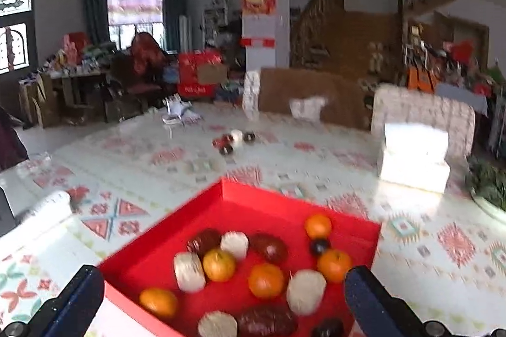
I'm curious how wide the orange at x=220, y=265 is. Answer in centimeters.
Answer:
3.3 centimeters
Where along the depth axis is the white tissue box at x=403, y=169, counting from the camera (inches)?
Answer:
17.3 inches
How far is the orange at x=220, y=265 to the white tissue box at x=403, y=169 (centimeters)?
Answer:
38.0 centimeters
